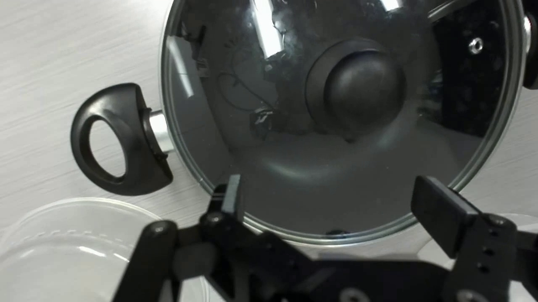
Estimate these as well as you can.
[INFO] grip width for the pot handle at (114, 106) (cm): 5.6
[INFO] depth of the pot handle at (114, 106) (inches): 8.4
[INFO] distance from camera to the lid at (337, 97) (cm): 16.6
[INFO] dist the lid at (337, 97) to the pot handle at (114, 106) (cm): 15.1
